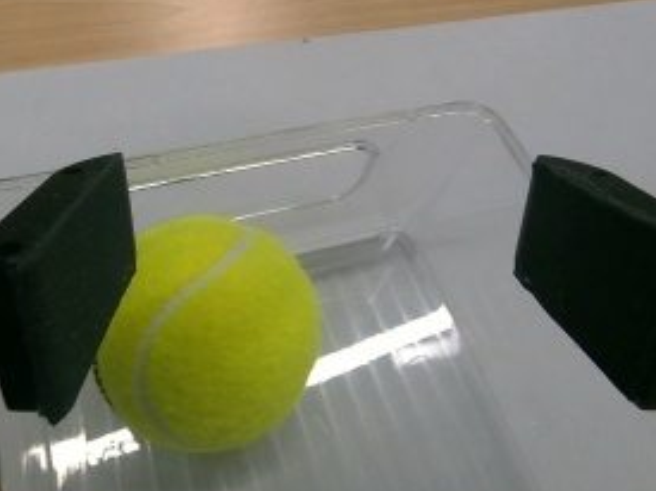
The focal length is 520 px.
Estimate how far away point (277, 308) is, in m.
0.14
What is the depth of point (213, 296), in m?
0.13
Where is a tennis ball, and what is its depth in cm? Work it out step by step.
Location: (206, 353)
Edge pixels: (175, 446), (251, 227)
Apparent span = sqrt((251 - 175)^2 + (446 - 227)^2) = 232 px
Real span ≈ 6.1 cm
Depth = focal length * real span / apparent span = 520 * 6.1 / 232 = 13.7 cm
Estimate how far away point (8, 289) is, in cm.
6.9
